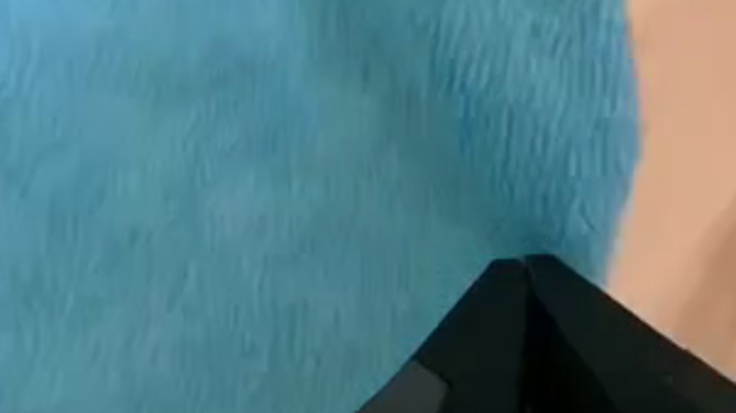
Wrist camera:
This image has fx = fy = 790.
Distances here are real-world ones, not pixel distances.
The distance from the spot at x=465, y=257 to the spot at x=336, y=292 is 20 millimetres.
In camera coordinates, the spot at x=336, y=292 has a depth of 120 millimetres.
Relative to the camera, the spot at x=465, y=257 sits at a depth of 118 millimetres.
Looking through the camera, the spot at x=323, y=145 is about 127 millimetres away.
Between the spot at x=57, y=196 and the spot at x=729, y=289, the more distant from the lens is the spot at x=729, y=289.
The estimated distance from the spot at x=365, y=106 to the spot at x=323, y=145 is 10 millimetres.
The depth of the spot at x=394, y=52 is 114 millimetres.
